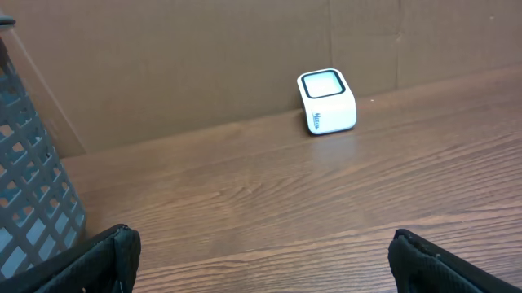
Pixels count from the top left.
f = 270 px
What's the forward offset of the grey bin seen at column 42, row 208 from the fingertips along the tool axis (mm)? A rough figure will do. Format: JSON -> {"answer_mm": 143}
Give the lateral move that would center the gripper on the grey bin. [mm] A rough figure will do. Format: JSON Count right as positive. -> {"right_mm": -226}
